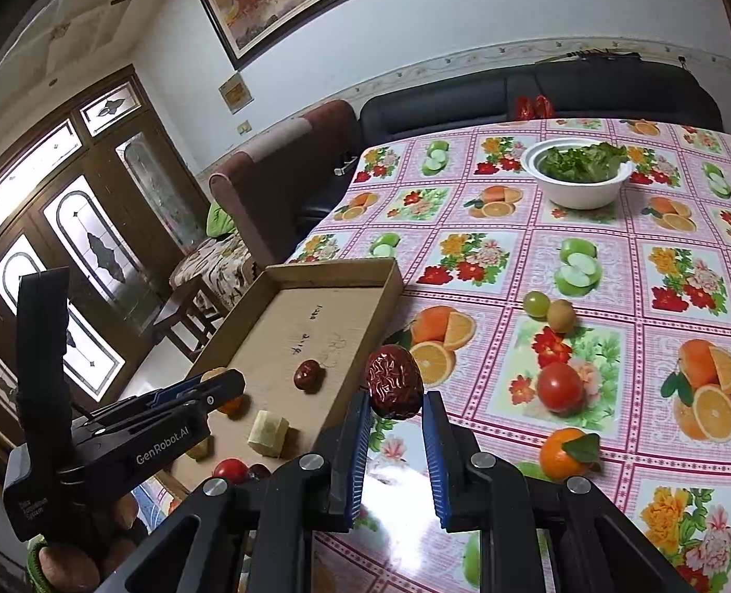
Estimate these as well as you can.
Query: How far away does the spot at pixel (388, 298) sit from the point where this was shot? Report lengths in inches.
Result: Approximately 12.2 inches.
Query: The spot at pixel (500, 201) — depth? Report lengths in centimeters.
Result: Approximately 39.8 centimeters.
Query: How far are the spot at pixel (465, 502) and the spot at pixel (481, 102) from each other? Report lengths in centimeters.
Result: Approximately 155.8 centimeters.
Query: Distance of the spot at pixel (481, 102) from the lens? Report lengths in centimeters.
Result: Approximately 120.0 centimeters.
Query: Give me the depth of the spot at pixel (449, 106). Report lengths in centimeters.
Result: Approximately 129.5 centimeters.
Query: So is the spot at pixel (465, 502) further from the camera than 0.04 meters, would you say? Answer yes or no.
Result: Yes.
